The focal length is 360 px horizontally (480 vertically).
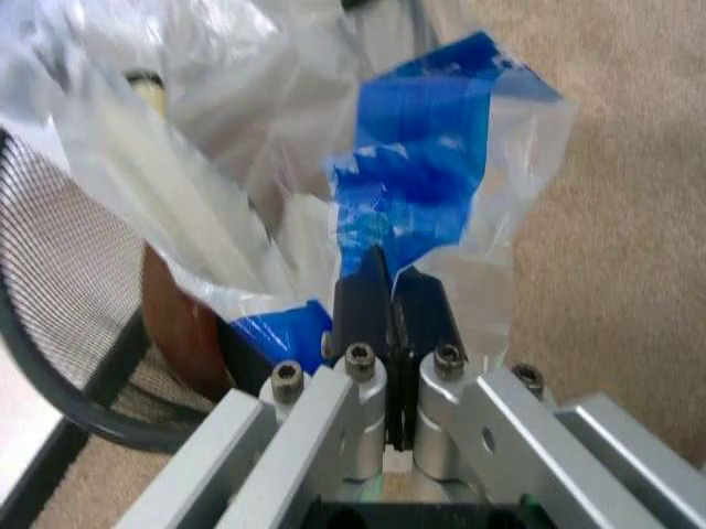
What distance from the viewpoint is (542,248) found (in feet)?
1.498

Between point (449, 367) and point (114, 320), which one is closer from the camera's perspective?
point (449, 367)

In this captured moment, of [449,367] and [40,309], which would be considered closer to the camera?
[449,367]

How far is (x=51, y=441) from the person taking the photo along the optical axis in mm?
459

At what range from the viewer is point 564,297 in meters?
0.428

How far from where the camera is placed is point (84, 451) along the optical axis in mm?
492

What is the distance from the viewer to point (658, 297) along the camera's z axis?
0.408 m

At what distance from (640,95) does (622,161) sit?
0.096 metres

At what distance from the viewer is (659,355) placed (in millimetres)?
387

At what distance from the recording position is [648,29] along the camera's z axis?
1.782 feet

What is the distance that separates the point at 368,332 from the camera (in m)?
0.105

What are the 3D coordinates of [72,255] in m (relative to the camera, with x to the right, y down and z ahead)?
(-0.325, -0.011, 0.415)

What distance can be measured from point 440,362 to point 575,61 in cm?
61.8

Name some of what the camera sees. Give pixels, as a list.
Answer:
- round black wire-mesh trash bin (66, 332)

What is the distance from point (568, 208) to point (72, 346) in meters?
0.650

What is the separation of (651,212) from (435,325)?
491mm

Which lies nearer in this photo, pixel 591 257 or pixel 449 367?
pixel 449 367

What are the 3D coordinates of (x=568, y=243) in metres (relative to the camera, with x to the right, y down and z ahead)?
(0.276, -0.023, 0.452)
